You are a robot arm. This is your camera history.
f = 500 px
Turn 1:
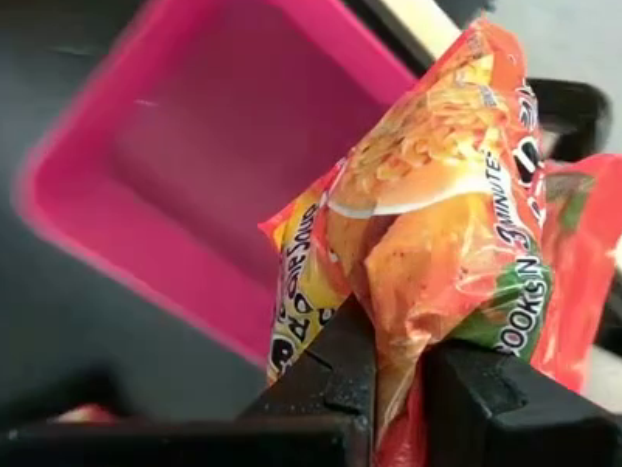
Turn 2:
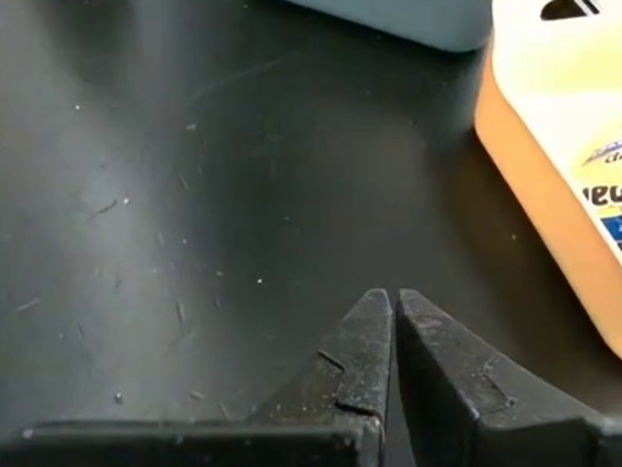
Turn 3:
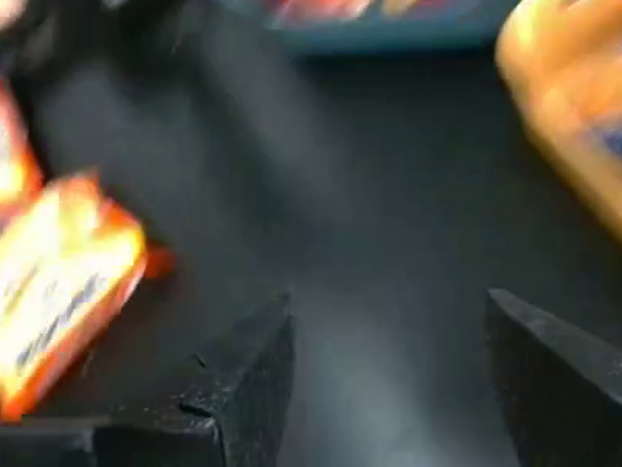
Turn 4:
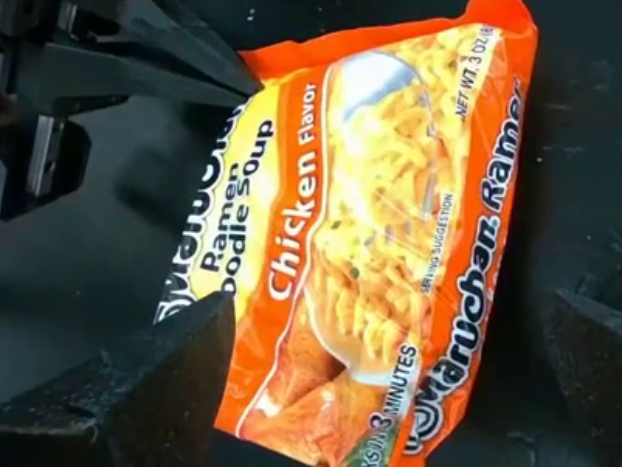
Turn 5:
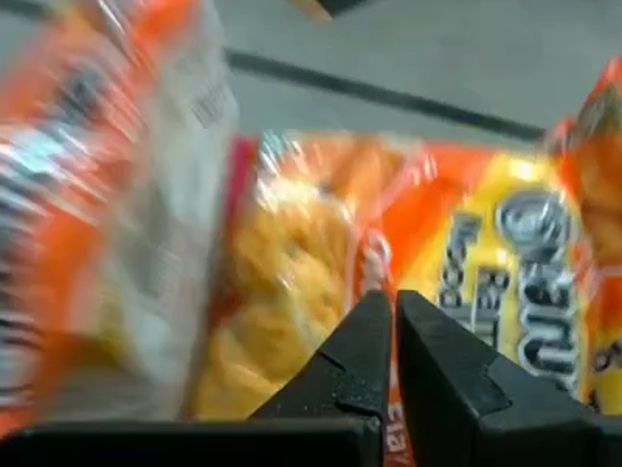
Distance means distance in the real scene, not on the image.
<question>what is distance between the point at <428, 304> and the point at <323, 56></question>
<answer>160.2 centimetres</answer>
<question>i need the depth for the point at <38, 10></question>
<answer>151.8 centimetres</answer>
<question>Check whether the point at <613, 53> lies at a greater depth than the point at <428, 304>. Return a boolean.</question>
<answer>true</answer>
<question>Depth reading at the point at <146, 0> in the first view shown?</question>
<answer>22.6 centimetres</answer>
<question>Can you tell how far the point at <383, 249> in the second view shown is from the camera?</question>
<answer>24.5 centimetres</answer>
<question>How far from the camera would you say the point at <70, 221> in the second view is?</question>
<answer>24.3 centimetres</answer>
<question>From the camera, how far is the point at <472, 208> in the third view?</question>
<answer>29.3 centimetres</answer>
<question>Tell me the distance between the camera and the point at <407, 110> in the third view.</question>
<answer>32.8 centimetres</answer>
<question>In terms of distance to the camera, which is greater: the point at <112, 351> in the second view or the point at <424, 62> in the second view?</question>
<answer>the point at <424, 62> in the second view</answer>
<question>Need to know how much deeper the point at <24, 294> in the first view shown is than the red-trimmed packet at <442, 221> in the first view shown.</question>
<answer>16.9 centimetres</answer>
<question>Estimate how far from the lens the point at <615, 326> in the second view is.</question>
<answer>20.6 centimetres</answer>
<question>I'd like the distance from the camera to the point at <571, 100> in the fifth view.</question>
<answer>162.8 centimetres</answer>
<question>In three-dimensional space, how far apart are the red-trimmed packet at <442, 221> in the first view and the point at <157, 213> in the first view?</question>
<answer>19.0 centimetres</answer>
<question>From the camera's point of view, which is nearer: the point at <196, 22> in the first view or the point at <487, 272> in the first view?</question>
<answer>the point at <487, 272> in the first view</answer>
